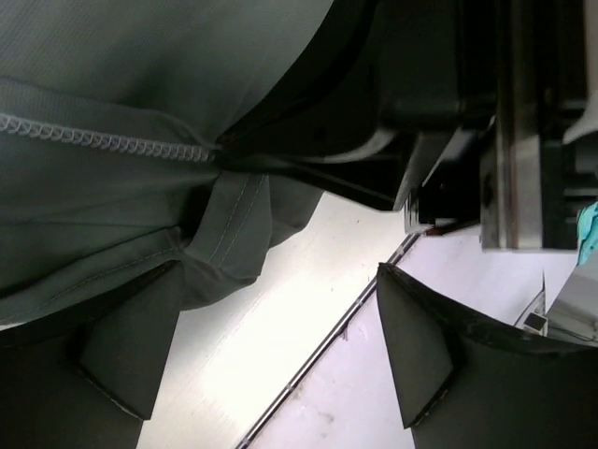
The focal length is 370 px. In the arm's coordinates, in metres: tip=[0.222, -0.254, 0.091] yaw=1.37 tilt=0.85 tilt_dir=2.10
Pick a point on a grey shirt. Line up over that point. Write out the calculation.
Grey shirt: pixel (229, 234)
Where the gripper would land: (230, 241)
Offset right in the picture: about -0.001 m
Offset up in the picture: about 0.004 m
Picture right, in the arm's axes = (cos(yaw), sin(yaw)) = (cos(1.37), sin(1.37)) = (0.199, 0.980)
Picture up, in the arm's axes = (-sin(yaw), cos(yaw)) = (-0.980, 0.199)
Move = offset right * picture right + offset up * picture up = -0.001 * (0.199, 0.980) + 0.004 * (-0.980, 0.199) = (-0.004, 0.000) m
Goal = tip + move = (0.222, -0.254) + (-0.004, 0.000) = (0.218, -0.254) m
Length of the move = sqrt((-0.004)^2 + 0.000^2) = 0.004 m
Lined up to begin with (within 0.02 m)? 0.004 < 0.02, so yes
